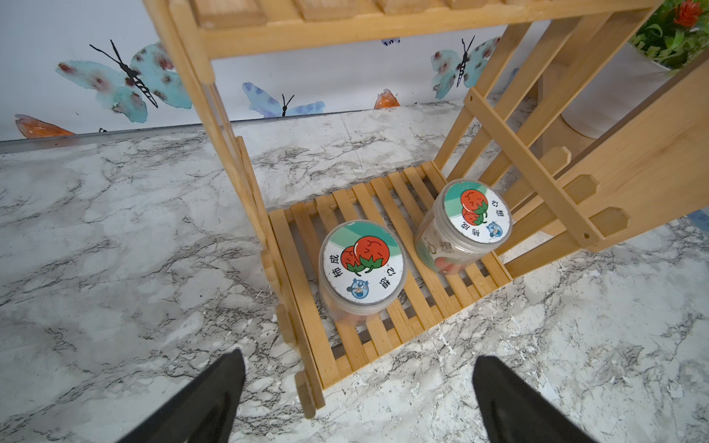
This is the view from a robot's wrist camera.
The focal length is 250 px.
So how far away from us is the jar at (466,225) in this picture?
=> 261 mm
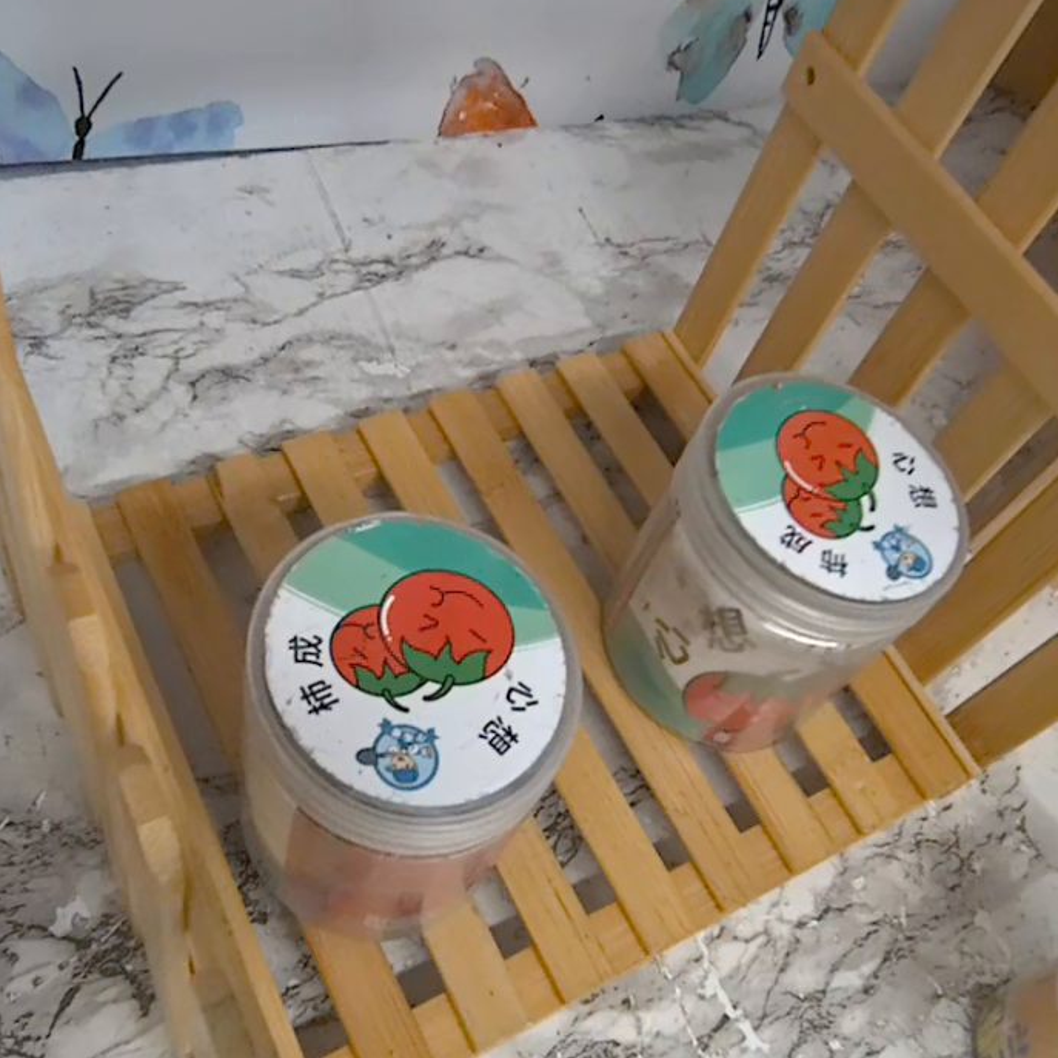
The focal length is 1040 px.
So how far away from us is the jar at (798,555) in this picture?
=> 286 mm
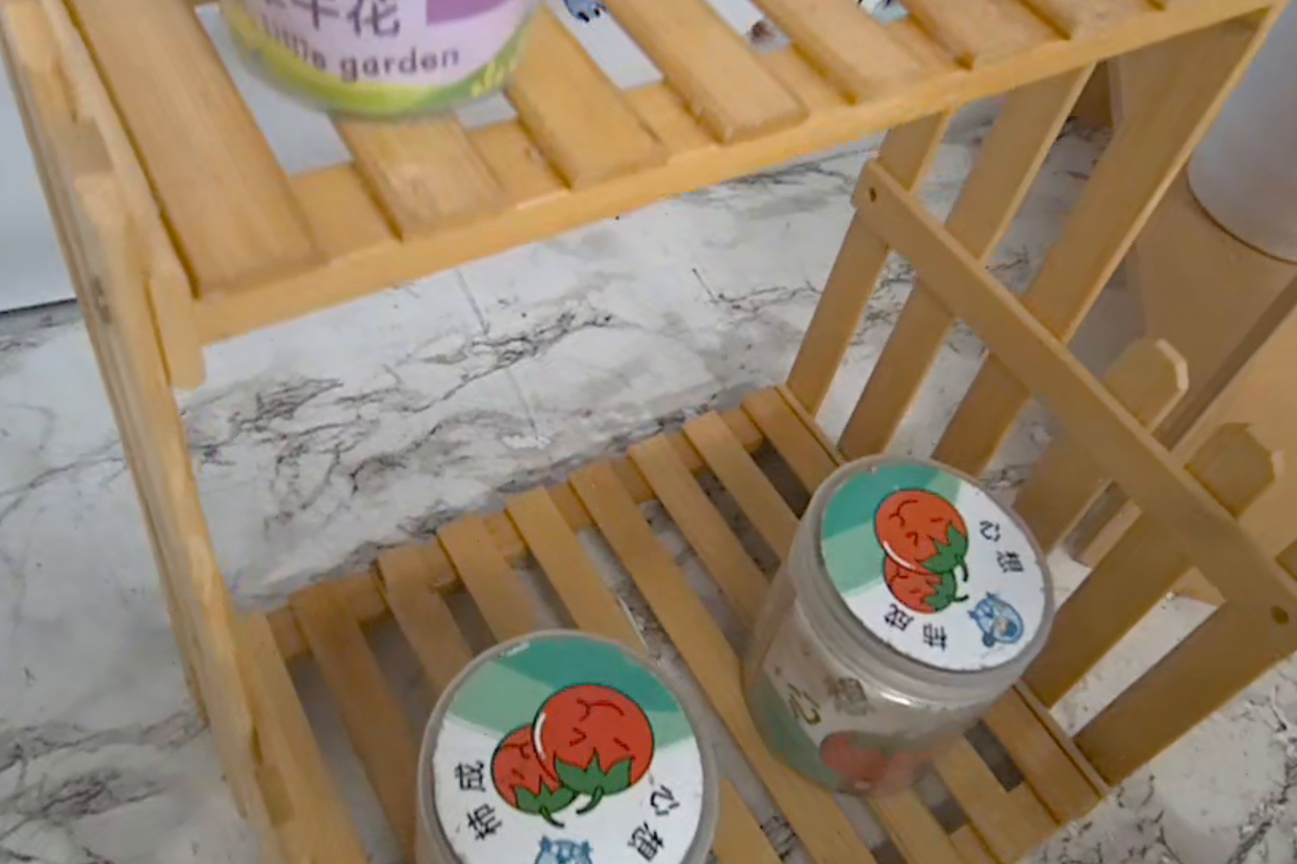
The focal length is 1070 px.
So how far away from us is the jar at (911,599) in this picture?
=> 341 mm
